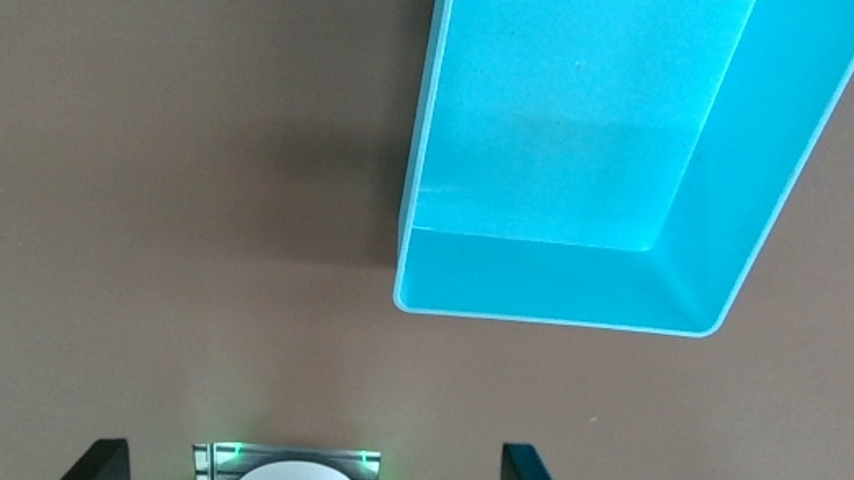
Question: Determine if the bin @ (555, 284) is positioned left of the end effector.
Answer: No

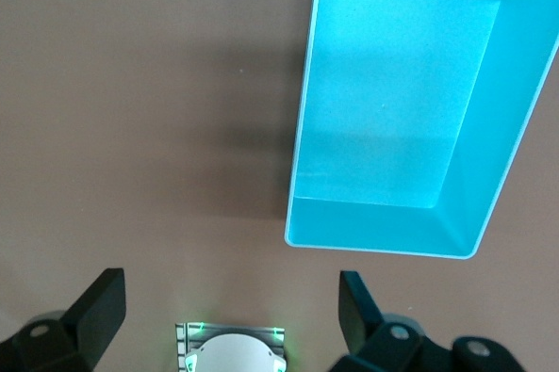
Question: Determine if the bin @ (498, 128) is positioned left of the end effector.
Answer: No

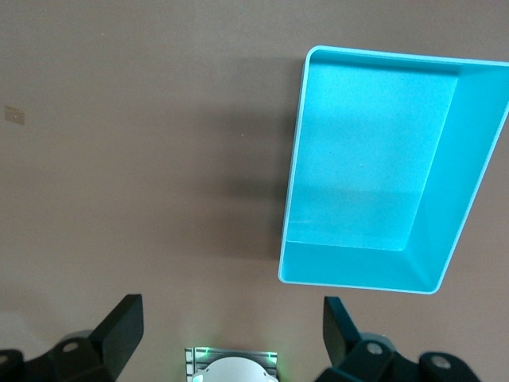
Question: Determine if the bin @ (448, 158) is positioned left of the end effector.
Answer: No

